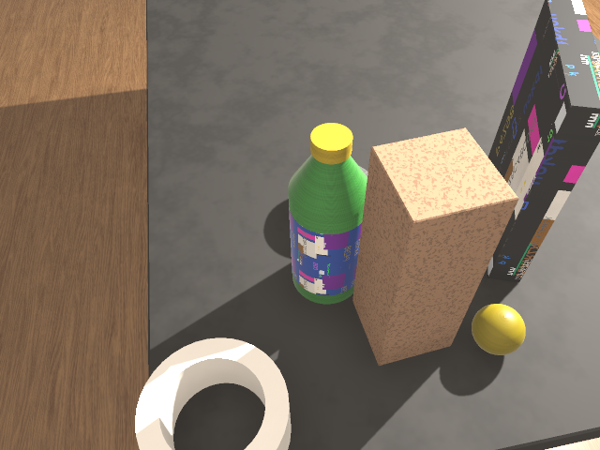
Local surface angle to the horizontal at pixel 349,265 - 90 deg
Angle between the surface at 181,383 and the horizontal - 90 deg
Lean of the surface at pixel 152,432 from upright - 90 deg
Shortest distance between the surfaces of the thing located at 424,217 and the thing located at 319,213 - 0.5 cm
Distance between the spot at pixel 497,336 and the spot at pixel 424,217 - 17.8 cm
